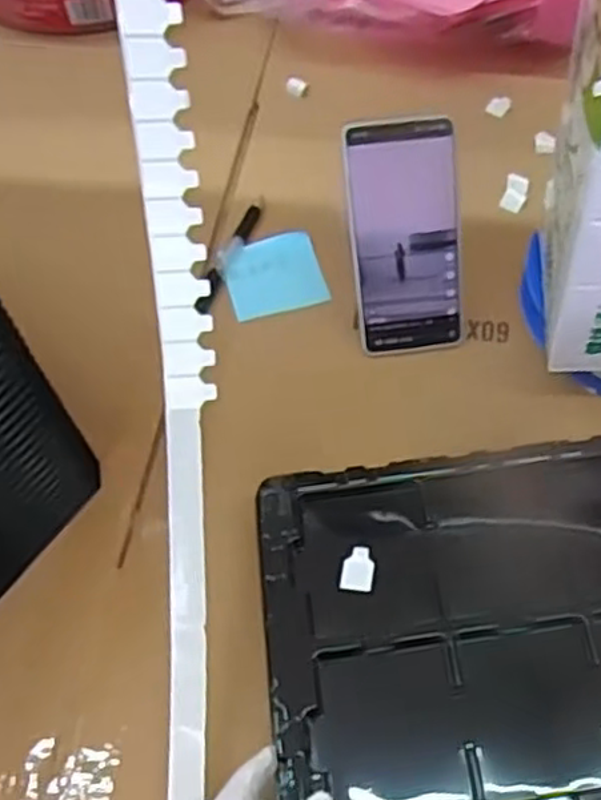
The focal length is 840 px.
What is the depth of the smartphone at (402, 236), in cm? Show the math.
Opposite edges: (397, 121), (412, 352)
Real size across the line of sight ≈ 16.6 cm
Apparent size = √((412 - 397)² + (352 - 121)²) = 231 px
Distance from the camera = focal length × real size / apparent size = 840 × 16.6 / 231 = 60.4 cm
